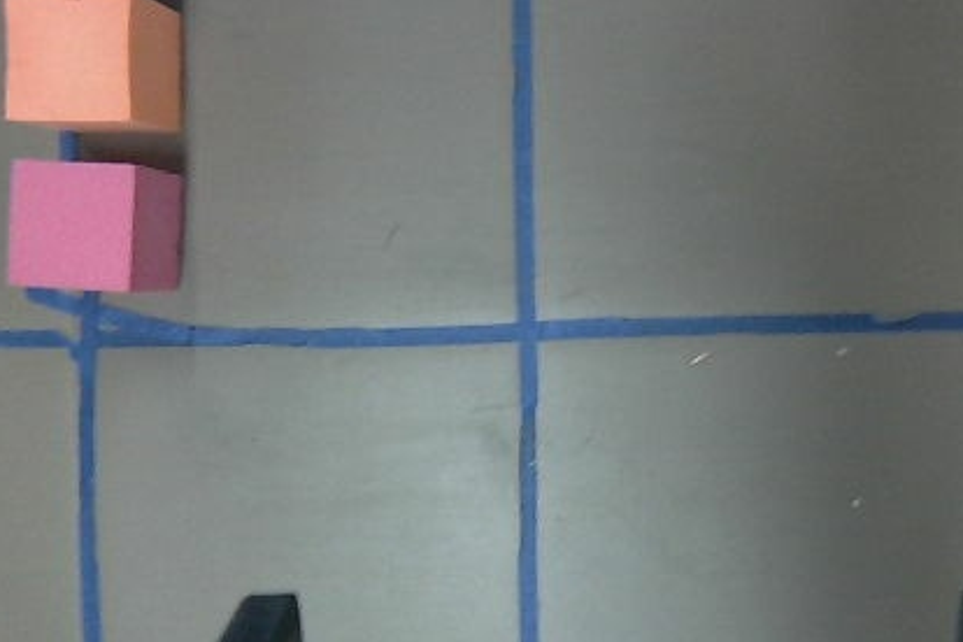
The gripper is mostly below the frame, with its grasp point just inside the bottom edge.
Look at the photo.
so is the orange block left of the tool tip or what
Yep.
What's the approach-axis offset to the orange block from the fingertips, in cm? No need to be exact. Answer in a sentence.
I'd say 37 centimetres.
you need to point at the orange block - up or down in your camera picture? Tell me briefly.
Up, toward the orange block.
